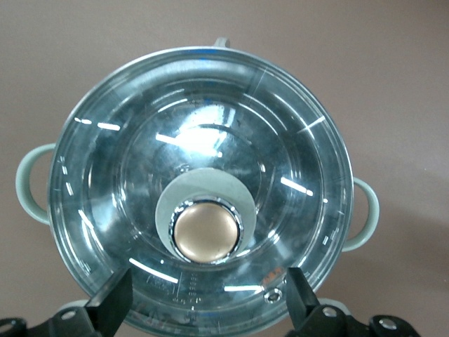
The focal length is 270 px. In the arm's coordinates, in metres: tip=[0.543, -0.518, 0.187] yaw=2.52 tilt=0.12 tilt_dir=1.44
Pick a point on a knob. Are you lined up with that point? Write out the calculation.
Knob: pixel (206, 231)
Spot straight below the gripper: (209, 269)
Gap right in the image ~ -0.001 m
Gap up in the image ~ 0.025 m
Image right, in the arm's axes = (cos(yaw), sin(yaw)) = (cos(2.52), sin(2.52)) = (-0.813, 0.582)
Image up, in the arm's axes = (-sin(yaw), cos(yaw)) = (-0.582, -0.813)
Move = gap right * image right + gap up * image up = -0.001 * (-0.813, 0.582) + 0.025 * (-0.582, -0.813) = (-0.014, -0.021) m
Target = tip + move = (0.543, -0.518) + (-0.014, -0.021) = (0.529, -0.539) m
Distance to move = sqrt((-0.014)**2 + (-0.021)**2) = 0.025 m
Lined up (within 0.02 m)? 0.025 >= 0.02, so no
